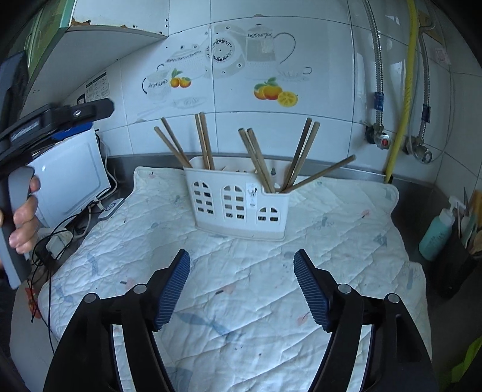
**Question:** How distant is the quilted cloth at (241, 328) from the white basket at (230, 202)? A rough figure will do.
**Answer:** 21 centimeters

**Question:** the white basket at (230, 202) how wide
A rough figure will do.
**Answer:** 19 centimeters

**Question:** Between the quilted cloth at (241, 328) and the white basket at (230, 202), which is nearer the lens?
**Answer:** the quilted cloth

